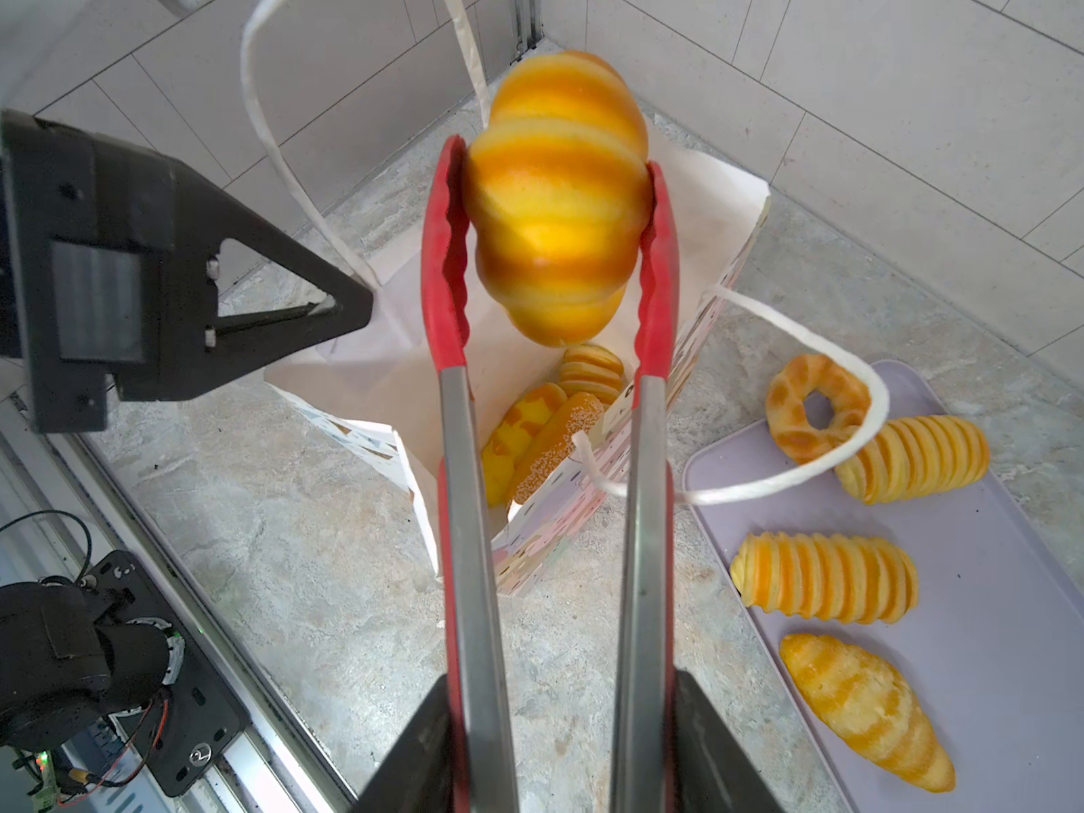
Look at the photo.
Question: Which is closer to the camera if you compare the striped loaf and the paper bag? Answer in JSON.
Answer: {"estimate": "striped loaf"}

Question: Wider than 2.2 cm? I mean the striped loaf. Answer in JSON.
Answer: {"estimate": true}

